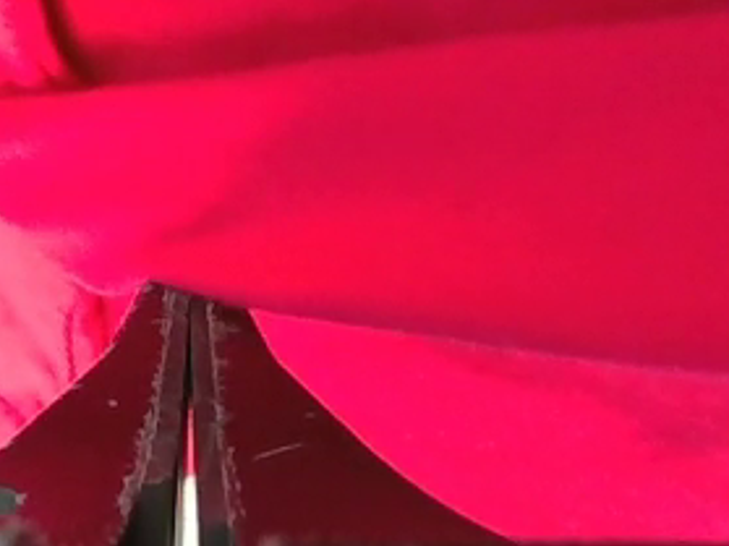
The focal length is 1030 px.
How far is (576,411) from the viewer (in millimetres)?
159

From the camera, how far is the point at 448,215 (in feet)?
0.465

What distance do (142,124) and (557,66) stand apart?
0.194 ft

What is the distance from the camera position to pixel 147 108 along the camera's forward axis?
0.491ft

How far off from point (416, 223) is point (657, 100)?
0.034 metres

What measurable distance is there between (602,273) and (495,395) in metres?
0.035

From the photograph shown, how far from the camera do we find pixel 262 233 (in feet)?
0.503

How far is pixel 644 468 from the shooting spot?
0.158m

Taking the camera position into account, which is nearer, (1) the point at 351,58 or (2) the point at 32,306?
(1) the point at 351,58

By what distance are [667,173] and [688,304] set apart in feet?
0.053

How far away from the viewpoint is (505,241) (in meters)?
0.139

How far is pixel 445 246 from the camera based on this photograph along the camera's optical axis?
0.143 meters

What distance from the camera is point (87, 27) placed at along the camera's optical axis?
156mm

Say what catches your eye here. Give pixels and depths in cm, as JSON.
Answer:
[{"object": "red cloth", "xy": [393, 48], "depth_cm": 13.5}]

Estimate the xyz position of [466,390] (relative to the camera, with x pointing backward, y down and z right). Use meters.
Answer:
(-0.164, 0.018, 0.015)

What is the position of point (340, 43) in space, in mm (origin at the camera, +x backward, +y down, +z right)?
(-141, -31, -3)
